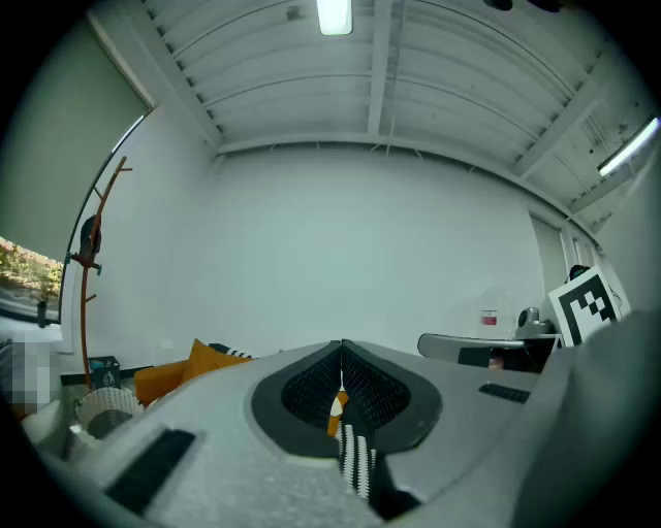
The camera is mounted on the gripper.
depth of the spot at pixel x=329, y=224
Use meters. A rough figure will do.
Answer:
1.26
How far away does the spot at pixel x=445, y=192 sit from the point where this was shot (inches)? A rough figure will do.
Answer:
52
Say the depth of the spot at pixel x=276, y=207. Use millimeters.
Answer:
1338
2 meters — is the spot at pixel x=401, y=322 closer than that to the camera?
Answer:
yes
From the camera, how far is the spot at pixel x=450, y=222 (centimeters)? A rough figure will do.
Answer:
122
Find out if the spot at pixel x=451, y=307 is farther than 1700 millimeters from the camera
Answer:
no
